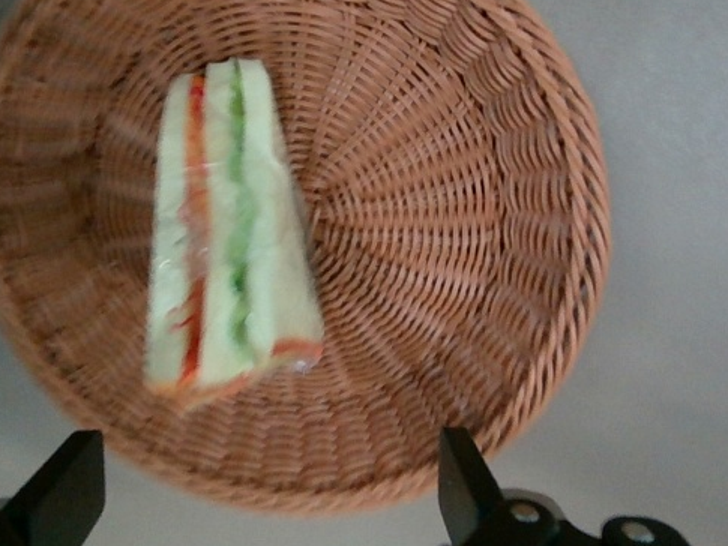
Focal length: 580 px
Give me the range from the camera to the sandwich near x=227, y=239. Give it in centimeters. about 22.3 cm
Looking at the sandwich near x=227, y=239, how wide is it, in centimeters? about 6.1 cm
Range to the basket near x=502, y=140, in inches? about 11.0 in
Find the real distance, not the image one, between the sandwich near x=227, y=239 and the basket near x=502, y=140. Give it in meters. about 0.139 m
